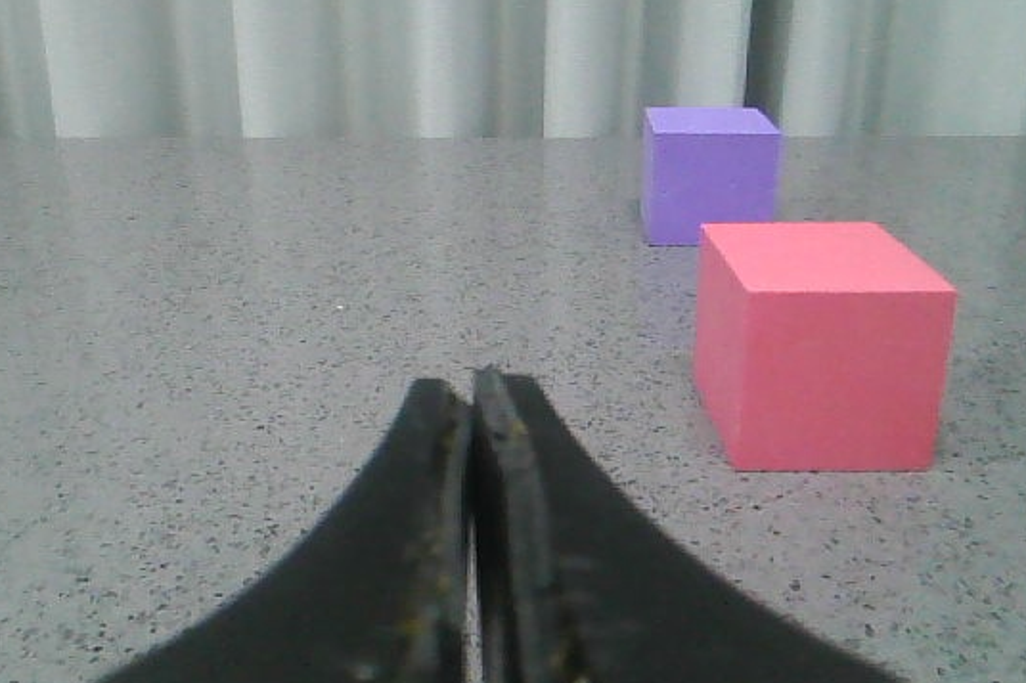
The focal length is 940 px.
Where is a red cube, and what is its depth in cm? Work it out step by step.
Position in the image: (822, 316)
Endpoints: (695, 346), (950, 346)
Apparent size = 950 - 695 = 255 px
True size ≈ 8.2 cm
Depth = focal length × true size / apparent size = 940 × 8.2 / 255 = 30.2 cm
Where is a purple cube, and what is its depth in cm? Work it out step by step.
Position in the image: (711, 157)
Endpoints: (644, 176), (776, 176)
Apparent size = 776 - 644 = 132 px
True size ≈ 6.4 cm
Depth = focal length × true size / apparent size = 940 × 6.4 / 132 = 45.6 cm
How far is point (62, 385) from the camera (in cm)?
35.0
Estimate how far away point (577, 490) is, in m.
0.088
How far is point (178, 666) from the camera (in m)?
0.059
